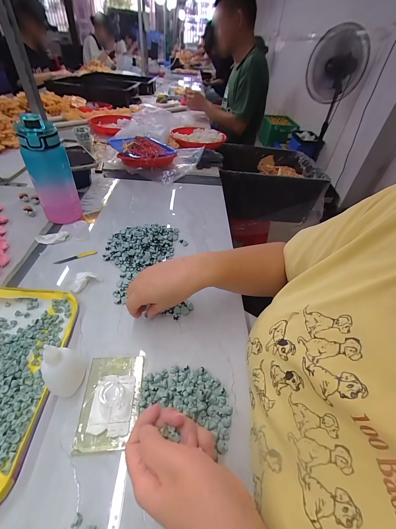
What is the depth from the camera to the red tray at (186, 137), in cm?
106.9
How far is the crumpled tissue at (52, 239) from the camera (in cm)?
51.1
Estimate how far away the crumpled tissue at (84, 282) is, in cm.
42.4
